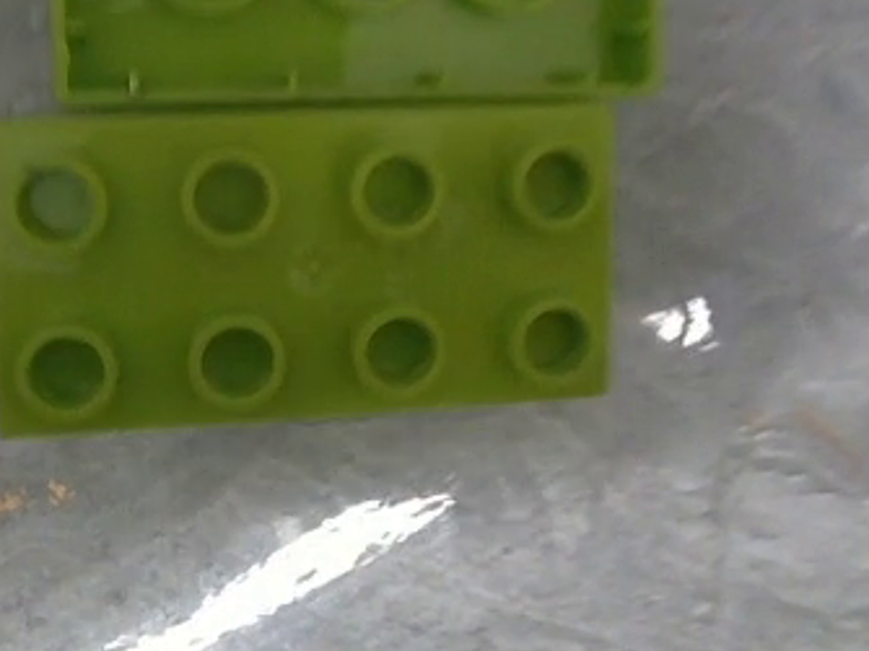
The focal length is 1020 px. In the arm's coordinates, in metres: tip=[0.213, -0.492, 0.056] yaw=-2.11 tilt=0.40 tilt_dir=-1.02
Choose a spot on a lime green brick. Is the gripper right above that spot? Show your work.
Lime green brick: at (304, 263)
Where the gripper would land: (340, 461)
Gap right in the picture ≈ -0.006 m
Gap up in the picture ≈ 0.028 m
Picture right, in the arm's axes = (cos(yaw), sin(yaw)) = (cos(-2.11), sin(-2.11)) = (-0.513, -0.858)
Picture up, in the arm's axes = (-sin(yaw), cos(yaw)) = (0.858, -0.513)
Move = gap right · picture right + gap up · picture up = -0.006 · (-0.513, -0.858) + 0.028 · (0.858, -0.513) = (0.027, -0.009) m
Target = tip + move = (0.213, -0.492) + (0.027, -0.009) = (0.240, -0.501) m
Distance to move = √(0.027² + (-0.009)²) = 0.028 m
Lined up (within 0.02 m)? 0.028 ≥ 0.02, so no
